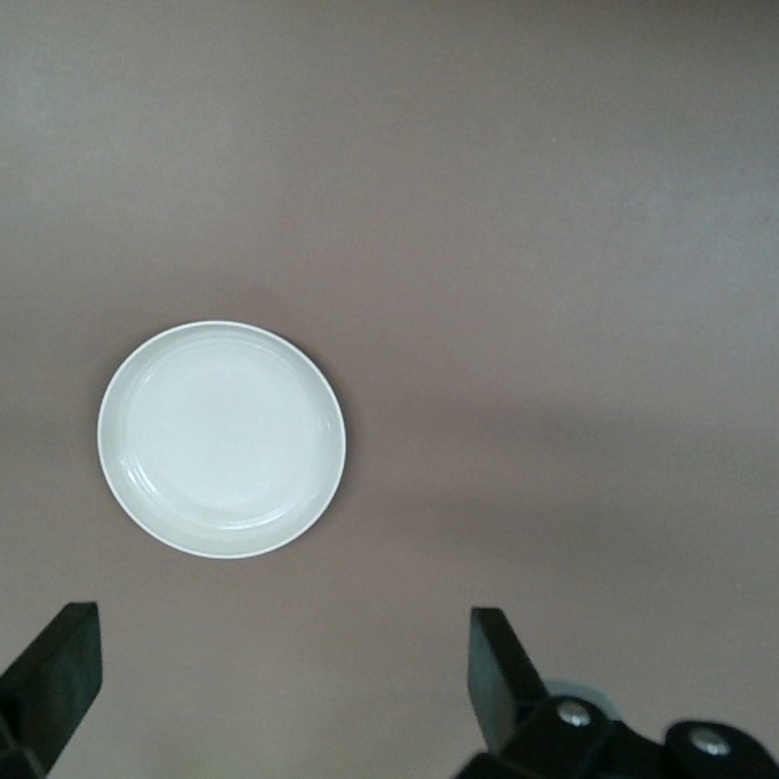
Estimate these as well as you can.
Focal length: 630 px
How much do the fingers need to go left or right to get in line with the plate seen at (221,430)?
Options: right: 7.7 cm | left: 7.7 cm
left: 7.7 cm
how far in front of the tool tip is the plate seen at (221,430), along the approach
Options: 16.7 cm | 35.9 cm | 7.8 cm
35.9 cm
